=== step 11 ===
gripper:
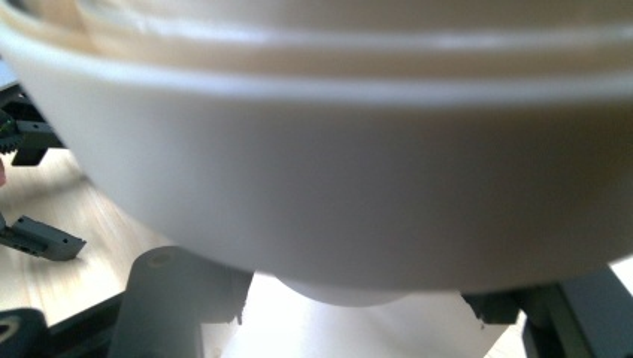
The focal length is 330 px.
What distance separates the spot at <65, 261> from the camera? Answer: Around 22.9 cm
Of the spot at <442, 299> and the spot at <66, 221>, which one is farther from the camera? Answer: The spot at <66, 221>
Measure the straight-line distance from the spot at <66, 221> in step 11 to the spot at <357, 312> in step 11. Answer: Around 23.9 cm
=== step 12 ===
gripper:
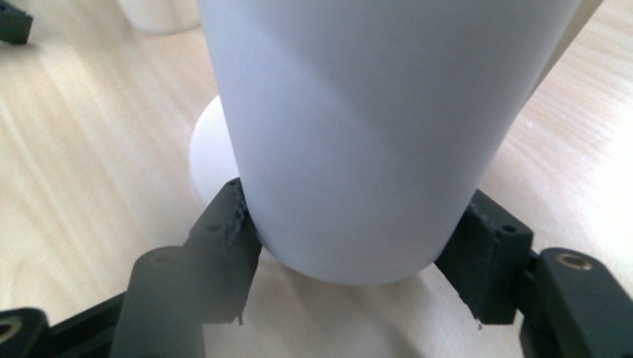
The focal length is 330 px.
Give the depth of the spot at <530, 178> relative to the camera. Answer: Around 14.5 cm
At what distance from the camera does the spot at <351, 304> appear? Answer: Around 11.3 cm
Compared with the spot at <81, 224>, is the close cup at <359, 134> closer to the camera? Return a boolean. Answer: True
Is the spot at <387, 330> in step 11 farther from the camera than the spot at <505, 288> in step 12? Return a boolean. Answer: True
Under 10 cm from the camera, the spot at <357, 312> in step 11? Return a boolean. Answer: False
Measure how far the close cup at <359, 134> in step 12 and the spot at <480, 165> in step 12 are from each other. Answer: Around 2.5 cm
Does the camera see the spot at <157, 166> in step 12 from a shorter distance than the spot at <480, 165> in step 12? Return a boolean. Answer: False
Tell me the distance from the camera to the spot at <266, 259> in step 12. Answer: Around 11.2 cm
